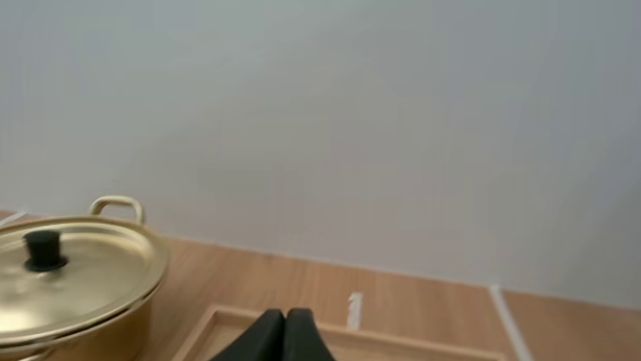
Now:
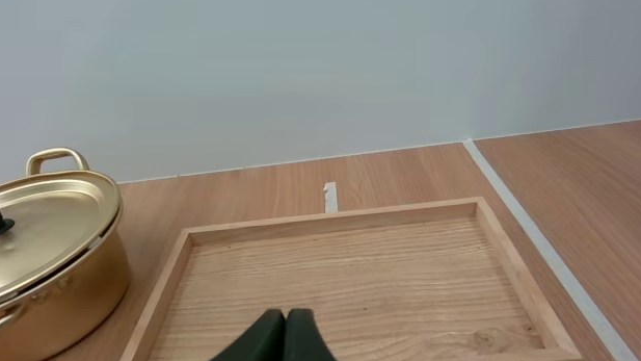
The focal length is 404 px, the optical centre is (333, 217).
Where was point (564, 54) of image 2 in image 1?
[601, 236]
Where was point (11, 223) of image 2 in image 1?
[67, 260]
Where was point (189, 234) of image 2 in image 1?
[216, 311]
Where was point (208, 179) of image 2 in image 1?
[242, 255]
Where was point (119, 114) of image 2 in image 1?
[184, 177]
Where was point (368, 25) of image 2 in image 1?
[429, 165]
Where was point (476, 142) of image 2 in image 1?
[502, 291]
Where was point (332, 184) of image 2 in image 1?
[358, 296]
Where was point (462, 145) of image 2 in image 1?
[488, 290]
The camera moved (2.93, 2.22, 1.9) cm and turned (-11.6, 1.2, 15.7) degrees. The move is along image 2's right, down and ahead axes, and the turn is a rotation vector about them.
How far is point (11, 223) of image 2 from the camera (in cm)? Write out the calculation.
In image 1: (67, 260)
Lens distortion: small
With the camera's turn undone = (67, 260) rotated by (11.6, -1.2, -15.7) degrees = (70, 250)
Shift in x = 70 - 11 = 59 px
Pixels from centre = 70 - 333 = -263 px
Depth = (focal length * move right - pixels from centre * move ahead) / shift = (404 * 2.93 - (-263) * 1.9) / 59 = (1183.72 - (-499.7)) / 59 = 1683.42 / 59 = 28.5 cm
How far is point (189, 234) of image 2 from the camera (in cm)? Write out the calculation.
In image 1: (216, 311)
Lens distortion: small
With the camera's turn undone = (216, 311) rotated by (11.6, -1.2, -15.7) degrees = (229, 257)
Shift in x = 229 - 189 = 40 px
Pixels from centre = 229 - 333 = -104 px
Depth = (focal length * move right - pixels from centre * move ahead) / shift = (404 * 2.93 - (-104) * 1.9) / 40 = (1183.72 - (-197.6)) / 40 = 1381.32 / 40 = 34.5 cm
